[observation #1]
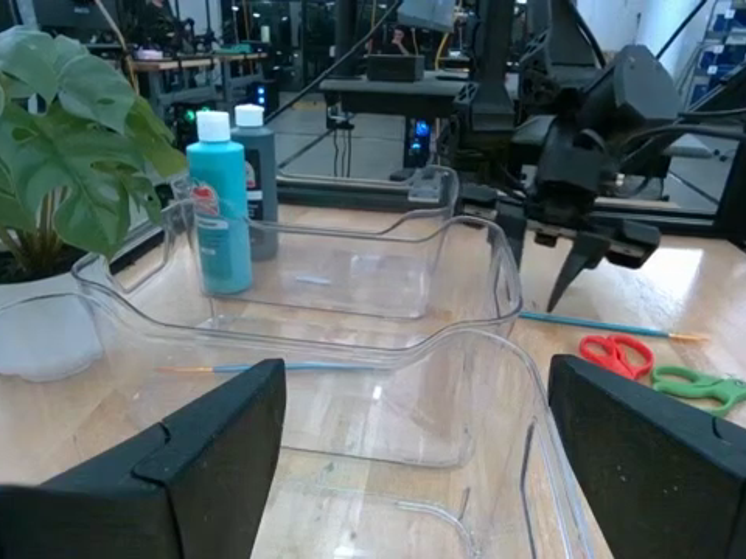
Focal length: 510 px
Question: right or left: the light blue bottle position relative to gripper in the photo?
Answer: left

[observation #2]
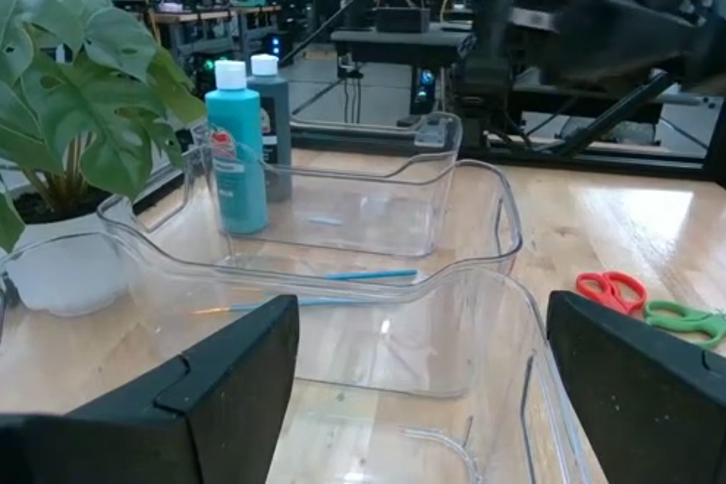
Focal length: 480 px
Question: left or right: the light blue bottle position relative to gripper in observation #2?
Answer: left

